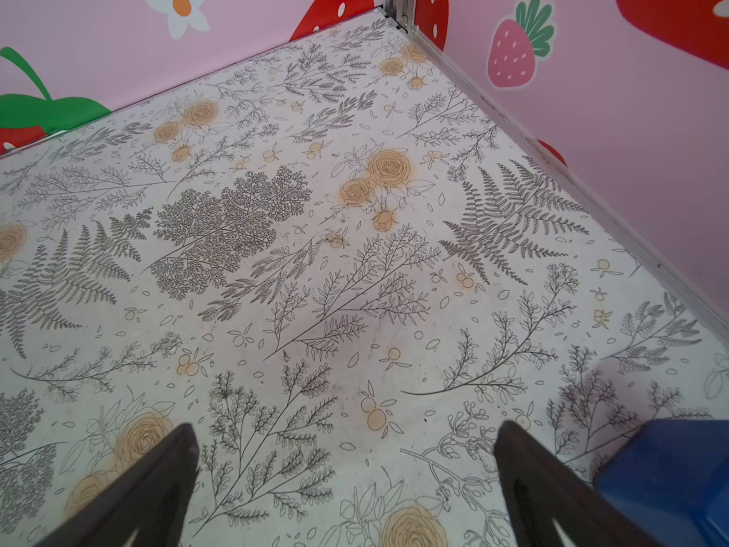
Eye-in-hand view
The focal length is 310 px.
pixel x=108, y=136 → pixel x=307, y=226 length (cm): 25.5
pixel x=647, y=176 → pixel x=171, y=475 length (cm): 37.2
pixel x=448, y=339 → pixel x=639, y=497 length (cm): 11.5
